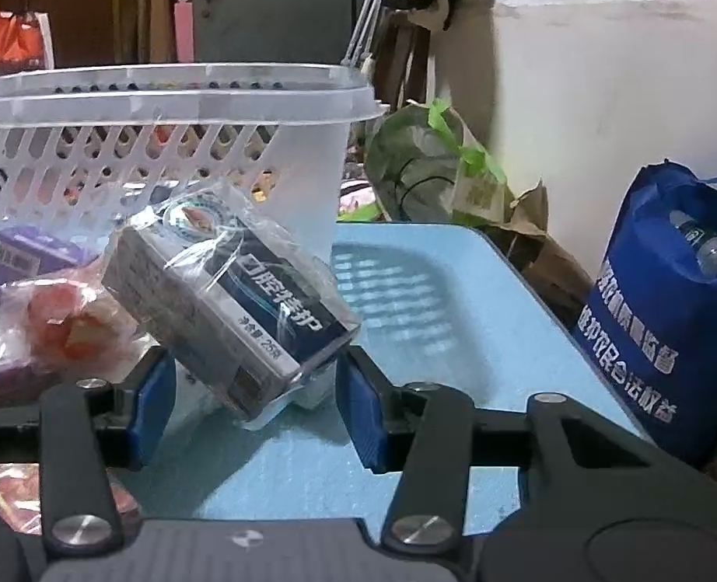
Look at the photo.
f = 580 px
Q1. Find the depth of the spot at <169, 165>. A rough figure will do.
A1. About 0.27 m.

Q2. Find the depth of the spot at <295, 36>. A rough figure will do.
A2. About 2.56 m.

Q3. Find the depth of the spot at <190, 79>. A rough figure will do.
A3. About 0.41 m.

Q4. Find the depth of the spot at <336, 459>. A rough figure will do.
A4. About 0.23 m.

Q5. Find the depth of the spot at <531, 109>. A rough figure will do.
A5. About 1.09 m.

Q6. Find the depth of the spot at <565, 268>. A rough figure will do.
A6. About 0.78 m.

